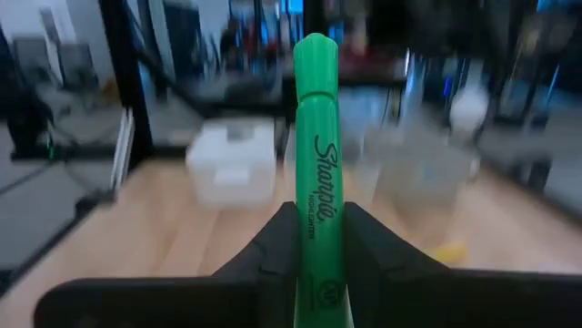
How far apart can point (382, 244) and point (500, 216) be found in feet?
1.587

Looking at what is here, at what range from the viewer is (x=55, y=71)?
13.917 feet

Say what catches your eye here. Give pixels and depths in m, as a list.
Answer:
- green marker [316,137]: 0.105 m

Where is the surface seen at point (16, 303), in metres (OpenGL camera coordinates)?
(-0.276, -0.140, -0.299)

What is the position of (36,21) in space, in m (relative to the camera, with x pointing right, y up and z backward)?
(-3.599, 2.064, -4.198)

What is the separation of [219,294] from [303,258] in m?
0.060

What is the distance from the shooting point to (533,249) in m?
0.380

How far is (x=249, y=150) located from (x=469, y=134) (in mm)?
426

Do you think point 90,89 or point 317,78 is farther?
point 90,89

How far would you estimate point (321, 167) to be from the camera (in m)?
0.103

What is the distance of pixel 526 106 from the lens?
3674mm

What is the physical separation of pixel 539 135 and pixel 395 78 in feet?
11.807

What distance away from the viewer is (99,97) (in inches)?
177.11

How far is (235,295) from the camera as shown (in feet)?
0.115

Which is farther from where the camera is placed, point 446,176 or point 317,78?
point 446,176

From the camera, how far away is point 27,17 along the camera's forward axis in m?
4.145

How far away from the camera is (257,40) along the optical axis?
150.18 inches

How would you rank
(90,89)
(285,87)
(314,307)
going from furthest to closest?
(90,89)
(285,87)
(314,307)
